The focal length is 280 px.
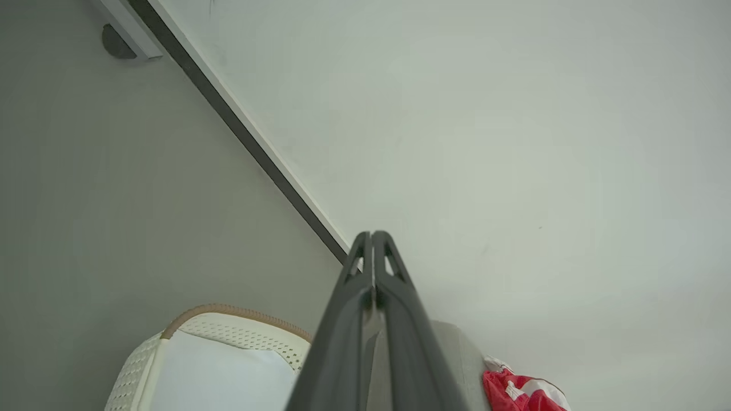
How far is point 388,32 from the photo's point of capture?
0.566 m

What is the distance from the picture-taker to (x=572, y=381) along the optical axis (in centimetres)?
113.6

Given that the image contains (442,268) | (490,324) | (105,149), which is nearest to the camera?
(105,149)

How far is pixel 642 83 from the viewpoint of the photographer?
54.2 centimetres

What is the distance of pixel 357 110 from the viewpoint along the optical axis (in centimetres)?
66.2

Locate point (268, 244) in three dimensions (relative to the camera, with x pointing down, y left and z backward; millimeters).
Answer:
(68, 246, -699)

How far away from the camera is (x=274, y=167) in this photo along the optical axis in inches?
30.31

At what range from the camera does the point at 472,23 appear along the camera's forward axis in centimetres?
53.7

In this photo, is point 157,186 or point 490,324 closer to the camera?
point 157,186

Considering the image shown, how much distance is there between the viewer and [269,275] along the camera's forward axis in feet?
2.181

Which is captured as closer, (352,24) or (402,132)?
(352,24)

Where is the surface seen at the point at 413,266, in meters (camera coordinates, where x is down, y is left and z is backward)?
(0.161, -0.154, -0.904)

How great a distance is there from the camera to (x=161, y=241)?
0.482m

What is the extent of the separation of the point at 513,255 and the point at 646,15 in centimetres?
60.9

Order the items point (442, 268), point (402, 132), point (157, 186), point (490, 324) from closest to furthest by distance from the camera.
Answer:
point (157, 186) → point (402, 132) → point (442, 268) → point (490, 324)

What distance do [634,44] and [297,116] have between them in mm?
724

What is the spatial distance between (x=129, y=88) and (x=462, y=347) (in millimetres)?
906

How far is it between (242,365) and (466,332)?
849 millimetres

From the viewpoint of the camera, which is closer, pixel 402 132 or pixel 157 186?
pixel 157 186

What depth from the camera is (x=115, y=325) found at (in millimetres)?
380

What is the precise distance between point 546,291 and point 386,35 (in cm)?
87.8

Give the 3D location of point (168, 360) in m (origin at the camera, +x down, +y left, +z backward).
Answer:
(0.200, 0.274, -0.375)

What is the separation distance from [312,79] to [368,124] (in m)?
0.163
